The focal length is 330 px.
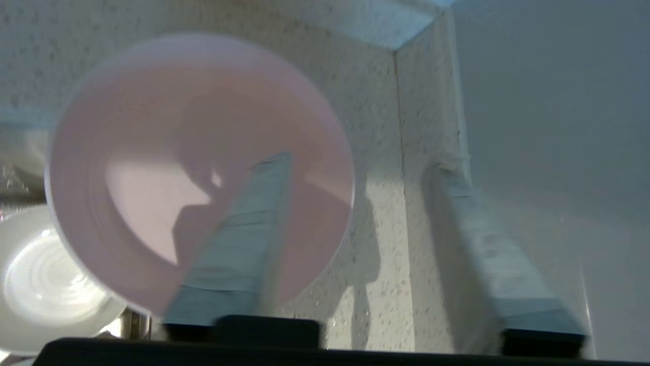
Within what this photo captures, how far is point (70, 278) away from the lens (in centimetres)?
30.9

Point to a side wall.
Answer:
[558, 101]

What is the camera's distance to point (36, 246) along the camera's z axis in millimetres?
307

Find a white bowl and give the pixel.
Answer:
[45,285]

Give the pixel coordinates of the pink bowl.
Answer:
(152, 152)
